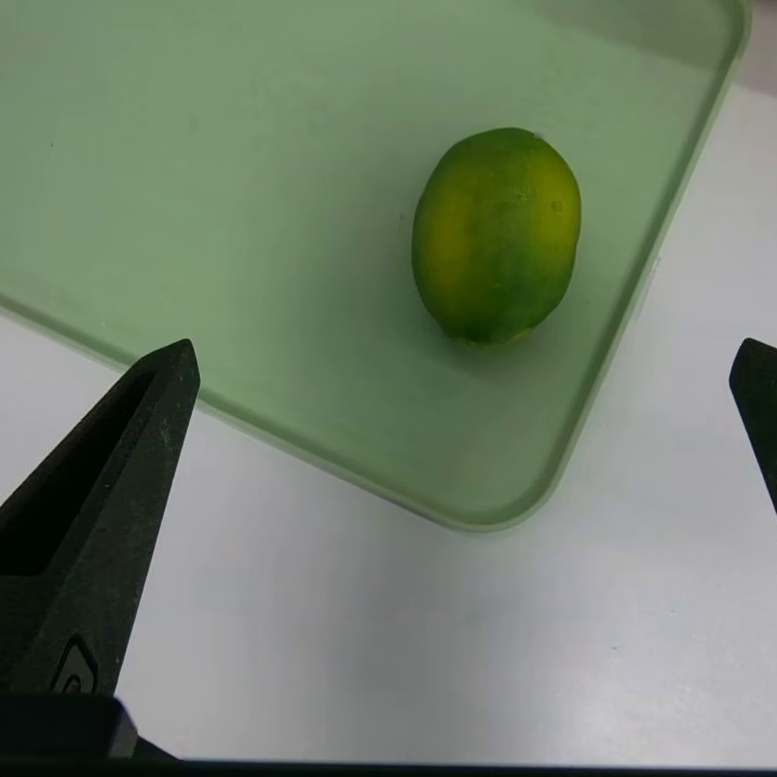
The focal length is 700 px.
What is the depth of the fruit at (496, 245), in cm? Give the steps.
True span ≈ 7.8 cm
Endpoints: (496, 130), (496, 343)
Span in pixels = 343 - 130 = 213 px
Depth = focal length × true span / span in pixels = 700 × 7.8 / 213 = 25.6 cm
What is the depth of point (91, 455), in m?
0.09
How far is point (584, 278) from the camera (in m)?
0.30
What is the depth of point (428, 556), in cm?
29.7
